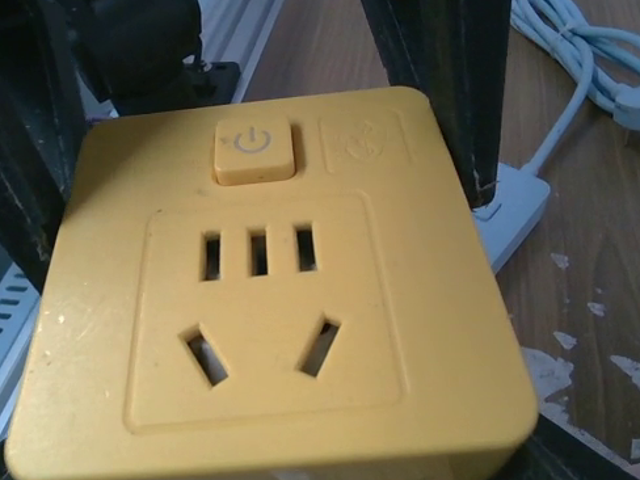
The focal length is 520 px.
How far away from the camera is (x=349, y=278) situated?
0.066m

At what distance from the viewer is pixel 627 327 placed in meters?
0.278

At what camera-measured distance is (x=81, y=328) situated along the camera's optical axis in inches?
2.45

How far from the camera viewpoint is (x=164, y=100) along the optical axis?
1.201 feet

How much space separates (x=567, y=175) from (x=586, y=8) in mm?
206

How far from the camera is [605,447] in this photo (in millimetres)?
245

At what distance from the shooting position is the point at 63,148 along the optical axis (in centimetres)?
9.0

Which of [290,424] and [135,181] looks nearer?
[290,424]

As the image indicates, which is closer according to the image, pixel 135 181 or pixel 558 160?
pixel 135 181

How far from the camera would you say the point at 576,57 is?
39.2 centimetres

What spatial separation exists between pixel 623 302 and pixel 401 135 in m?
0.259

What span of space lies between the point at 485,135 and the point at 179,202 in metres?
0.048

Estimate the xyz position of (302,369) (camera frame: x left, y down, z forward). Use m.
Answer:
(0.002, 0.015, 0.060)

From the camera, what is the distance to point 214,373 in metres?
0.061

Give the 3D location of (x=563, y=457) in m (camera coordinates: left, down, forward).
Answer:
(-0.030, 0.027, 0.066)

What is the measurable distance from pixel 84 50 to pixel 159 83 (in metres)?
0.057

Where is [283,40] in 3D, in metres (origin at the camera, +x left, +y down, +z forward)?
(0.036, -0.196, 0.499)

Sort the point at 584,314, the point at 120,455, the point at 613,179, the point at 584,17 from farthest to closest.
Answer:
the point at 584,17
the point at 613,179
the point at 584,314
the point at 120,455

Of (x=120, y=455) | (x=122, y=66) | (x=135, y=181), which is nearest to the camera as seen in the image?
(x=120, y=455)

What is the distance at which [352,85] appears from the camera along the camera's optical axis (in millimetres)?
437

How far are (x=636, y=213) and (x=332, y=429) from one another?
32.8 cm

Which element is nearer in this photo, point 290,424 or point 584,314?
point 290,424

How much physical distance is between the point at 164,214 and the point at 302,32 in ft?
1.557
